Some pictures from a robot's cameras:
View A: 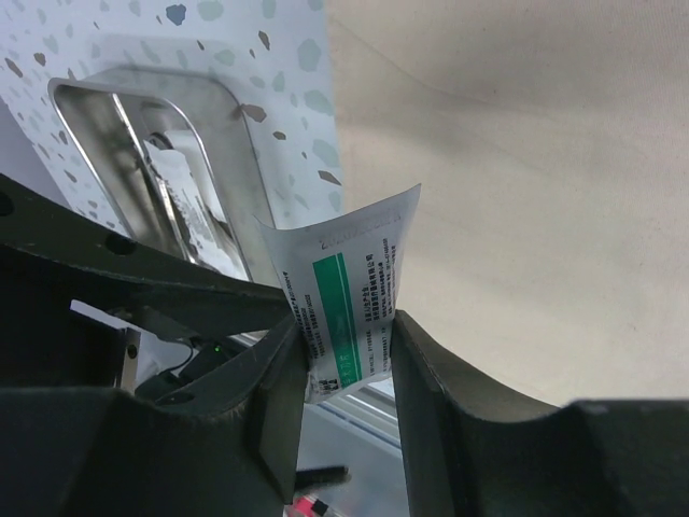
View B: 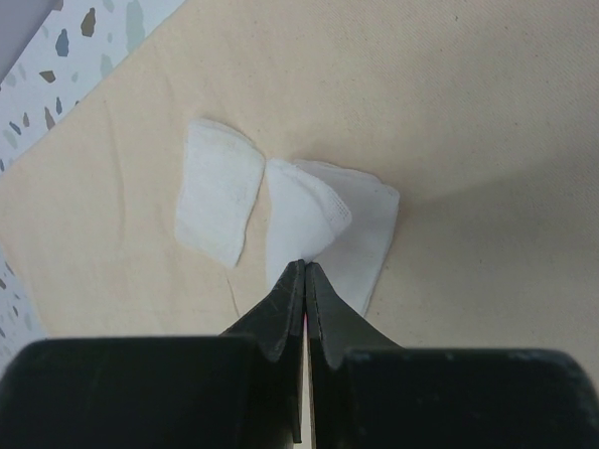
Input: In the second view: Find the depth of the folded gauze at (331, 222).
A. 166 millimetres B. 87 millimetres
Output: A. 166 millimetres
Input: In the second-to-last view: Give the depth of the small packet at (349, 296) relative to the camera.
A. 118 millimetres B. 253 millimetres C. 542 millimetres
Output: A. 118 millimetres
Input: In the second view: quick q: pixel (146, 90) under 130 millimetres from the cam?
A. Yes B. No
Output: B. No
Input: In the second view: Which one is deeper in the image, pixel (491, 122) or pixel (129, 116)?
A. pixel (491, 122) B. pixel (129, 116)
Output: B. pixel (129, 116)
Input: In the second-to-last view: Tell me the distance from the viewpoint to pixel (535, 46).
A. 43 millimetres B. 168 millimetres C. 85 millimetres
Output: B. 168 millimetres
